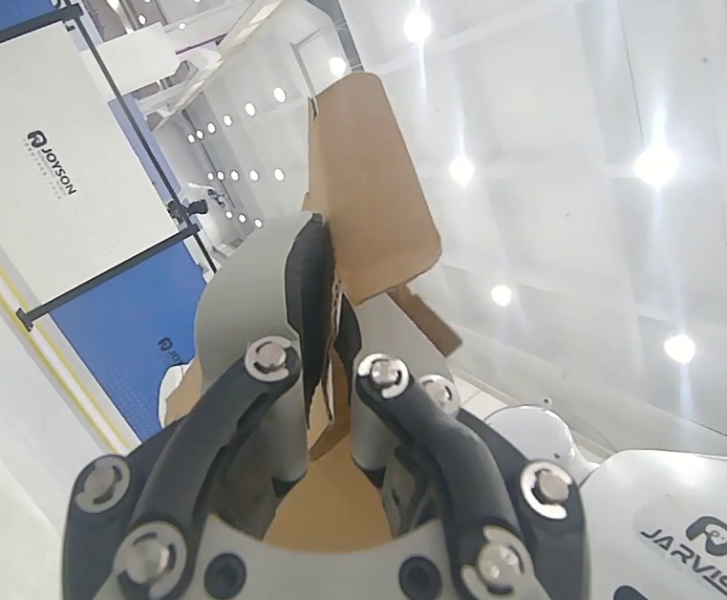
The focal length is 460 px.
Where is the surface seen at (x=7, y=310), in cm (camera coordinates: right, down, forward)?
(-199.8, 6.8, 237.7)

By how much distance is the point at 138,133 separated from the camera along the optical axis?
8.478 ft

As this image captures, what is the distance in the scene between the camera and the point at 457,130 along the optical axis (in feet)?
16.576

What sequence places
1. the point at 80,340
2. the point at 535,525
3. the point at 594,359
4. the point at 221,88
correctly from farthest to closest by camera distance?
the point at 221,88
the point at 594,359
the point at 80,340
the point at 535,525

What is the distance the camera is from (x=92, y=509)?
0.069 m

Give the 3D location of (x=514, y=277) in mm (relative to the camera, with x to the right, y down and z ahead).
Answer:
(1842, -281, 5747)

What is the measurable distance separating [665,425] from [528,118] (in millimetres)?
3592

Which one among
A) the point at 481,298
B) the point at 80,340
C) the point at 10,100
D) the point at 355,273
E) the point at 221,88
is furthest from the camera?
the point at 221,88

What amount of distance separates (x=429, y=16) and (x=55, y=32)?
11.604 ft

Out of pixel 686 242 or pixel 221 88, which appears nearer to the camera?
pixel 686 242

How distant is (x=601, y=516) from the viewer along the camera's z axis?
0.421 m

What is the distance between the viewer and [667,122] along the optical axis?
3574 mm

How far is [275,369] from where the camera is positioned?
88 millimetres

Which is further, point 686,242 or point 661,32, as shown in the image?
point 686,242

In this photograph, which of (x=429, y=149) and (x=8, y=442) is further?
(x=429, y=149)

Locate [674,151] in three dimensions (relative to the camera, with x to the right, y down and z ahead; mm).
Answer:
(2495, -1183, 3670)

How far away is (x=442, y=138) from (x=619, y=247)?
7.210 ft

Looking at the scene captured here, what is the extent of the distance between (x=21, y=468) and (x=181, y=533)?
2313mm

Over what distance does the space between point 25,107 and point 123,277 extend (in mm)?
1092

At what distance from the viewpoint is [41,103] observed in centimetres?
224.7

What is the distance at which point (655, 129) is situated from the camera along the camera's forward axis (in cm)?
365.9

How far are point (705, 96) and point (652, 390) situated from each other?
3.178 metres

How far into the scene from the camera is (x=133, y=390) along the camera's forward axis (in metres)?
2.895
